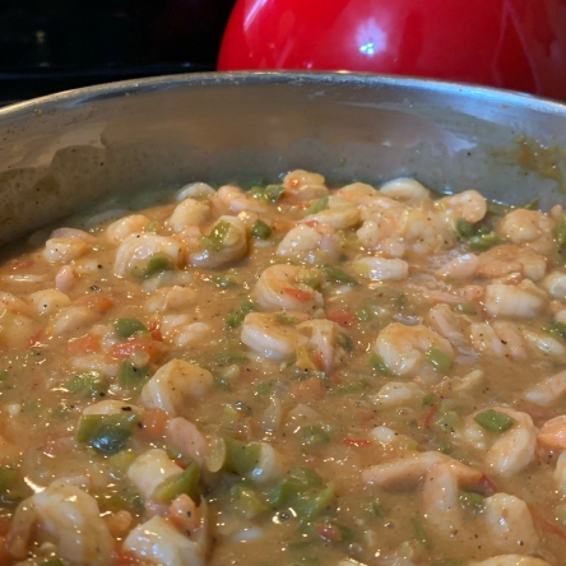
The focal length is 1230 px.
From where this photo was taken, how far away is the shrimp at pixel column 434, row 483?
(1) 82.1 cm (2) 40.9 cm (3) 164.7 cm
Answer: 2
